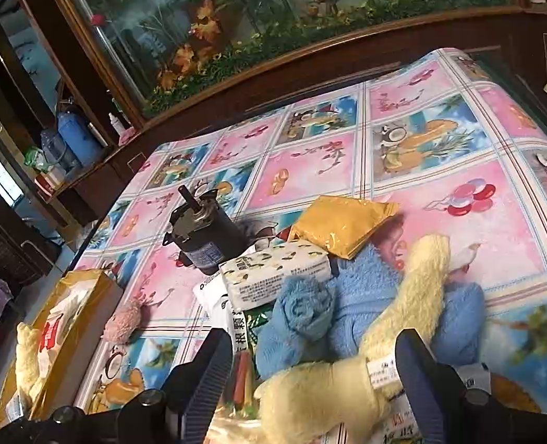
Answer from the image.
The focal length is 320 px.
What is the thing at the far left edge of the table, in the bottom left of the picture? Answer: It is an open yellow-brown box with a few items inside.
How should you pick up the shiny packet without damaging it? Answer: Pinch it gently by an edge so the wrapper doesn't burst or its contents get crushed.
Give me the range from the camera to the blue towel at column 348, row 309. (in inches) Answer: Approximately 7.2 in.
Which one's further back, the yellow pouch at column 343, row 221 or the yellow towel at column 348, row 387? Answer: The yellow pouch.
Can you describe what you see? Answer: I see a table with a colourful patterned tablecloth, holding a pile of blue and yellow fuzzy cloths, a shiny packet, a black container and other small items, with my dark gripper fingers in front and an open box to the left.
